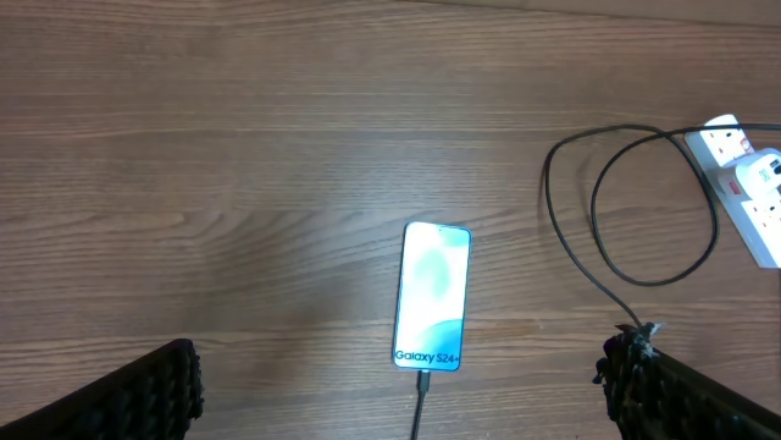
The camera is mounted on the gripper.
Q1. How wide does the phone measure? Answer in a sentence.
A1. It measures about 0.076 metres.

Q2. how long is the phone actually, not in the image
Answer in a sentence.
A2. It's about 0.157 metres long.

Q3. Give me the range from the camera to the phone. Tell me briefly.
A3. 0.446 metres, roughly.

